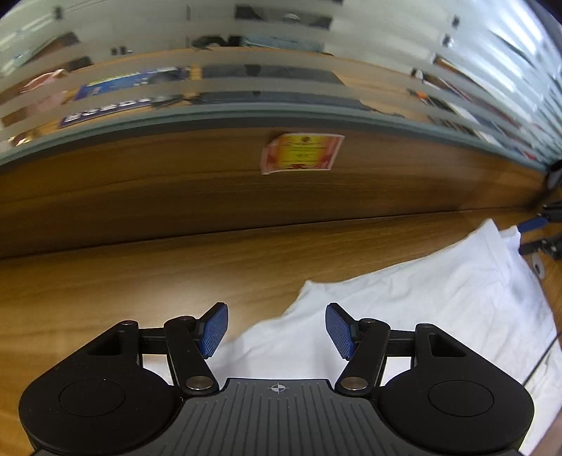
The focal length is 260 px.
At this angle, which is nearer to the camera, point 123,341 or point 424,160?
point 123,341

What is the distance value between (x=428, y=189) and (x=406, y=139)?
0.349 ft

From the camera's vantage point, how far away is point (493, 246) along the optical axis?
0.304m

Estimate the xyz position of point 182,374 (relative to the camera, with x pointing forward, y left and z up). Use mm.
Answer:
(62, 27, -37)

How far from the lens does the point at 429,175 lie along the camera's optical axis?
25.6 centimetres

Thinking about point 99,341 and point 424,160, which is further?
point 424,160

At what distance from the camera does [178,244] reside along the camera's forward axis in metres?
0.246

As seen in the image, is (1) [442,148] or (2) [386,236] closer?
(1) [442,148]

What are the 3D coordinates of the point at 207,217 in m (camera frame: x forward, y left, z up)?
(0.239, 0.068, 0.020)

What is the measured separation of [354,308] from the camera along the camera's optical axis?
0.239 m

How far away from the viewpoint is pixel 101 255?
22.3 centimetres

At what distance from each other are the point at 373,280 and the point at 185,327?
0.213m

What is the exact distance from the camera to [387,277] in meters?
0.257

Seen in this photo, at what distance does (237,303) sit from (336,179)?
0.468ft

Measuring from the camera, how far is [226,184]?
207 millimetres

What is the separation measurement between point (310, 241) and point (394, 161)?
0.119 meters

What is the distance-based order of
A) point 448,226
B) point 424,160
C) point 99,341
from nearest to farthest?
point 99,341 → point 424,160 → point 448,226

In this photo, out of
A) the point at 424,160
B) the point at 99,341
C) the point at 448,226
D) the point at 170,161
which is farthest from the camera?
the point at 448,226

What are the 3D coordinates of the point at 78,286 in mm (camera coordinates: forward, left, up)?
(201, 199, -47)

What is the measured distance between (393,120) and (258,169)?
12.1 cm

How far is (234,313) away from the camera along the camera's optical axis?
0.221m

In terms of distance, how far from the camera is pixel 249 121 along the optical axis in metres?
0.162

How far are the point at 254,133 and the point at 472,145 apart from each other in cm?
24.1
